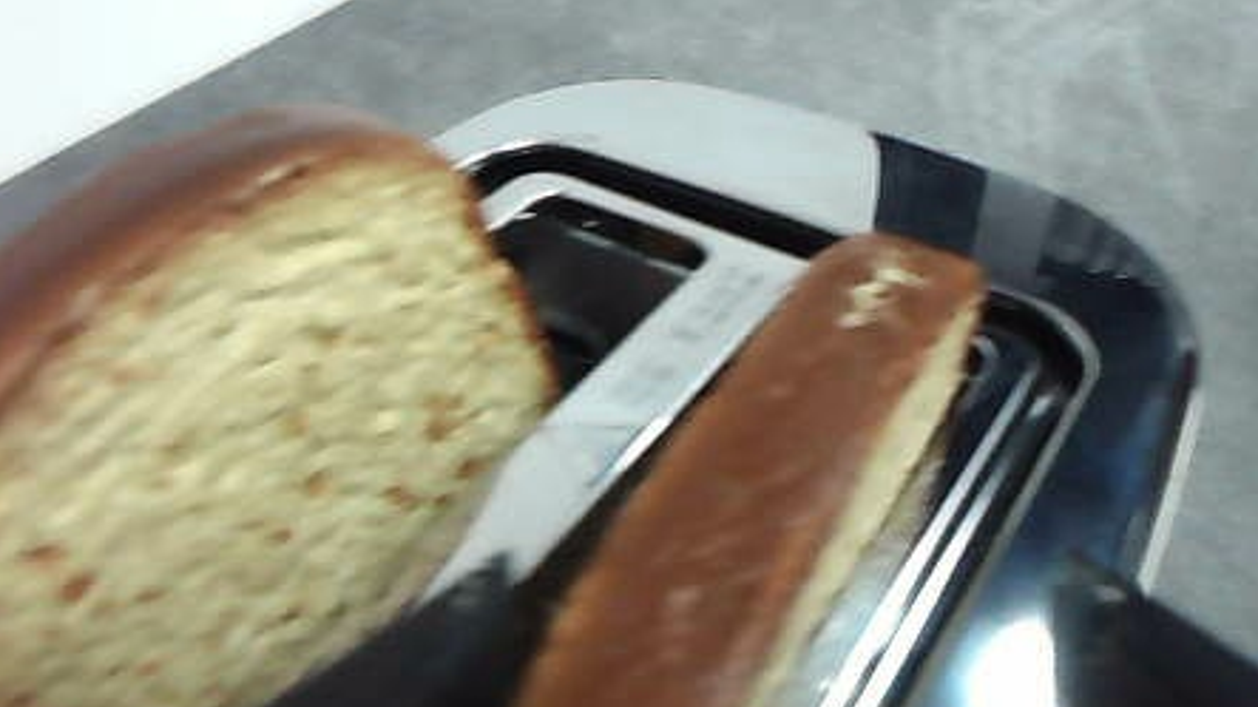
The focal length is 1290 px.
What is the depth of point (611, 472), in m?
0.19
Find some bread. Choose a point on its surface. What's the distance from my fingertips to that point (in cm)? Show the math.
Where the fingertips would meet: pixel (794, 646), depth: about 12.3 cm
Bread: pixel (736, 540), depth: about 11.9 cm
Ahead = object depth - fingertip depth = 11.9 - 12.3 = -0.4 cm
Right of the fingertips: about -0.5 cm
Down from the fingertips: about -1.1 cm
Total distance = sqrt(ahead^2 + right^2 + down^2) = sqrt((-0.4)^2 + (-0.5)^2 + (-1.1)^2) = 1.3 cm
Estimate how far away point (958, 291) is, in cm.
15.1
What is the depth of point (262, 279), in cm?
16.2
